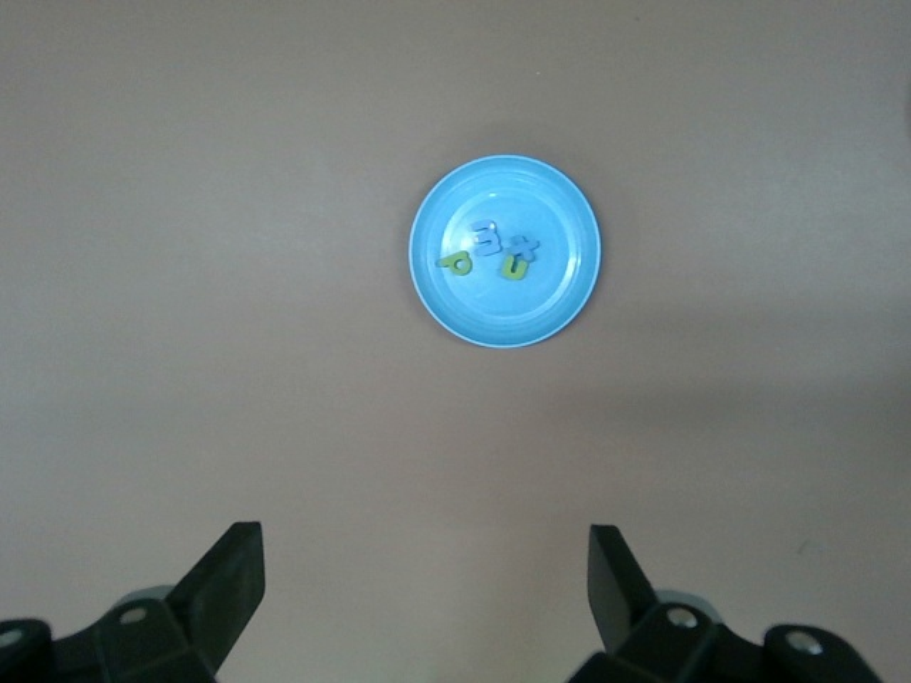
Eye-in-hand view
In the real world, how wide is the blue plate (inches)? 7.9in
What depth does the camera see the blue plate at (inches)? 23.3in
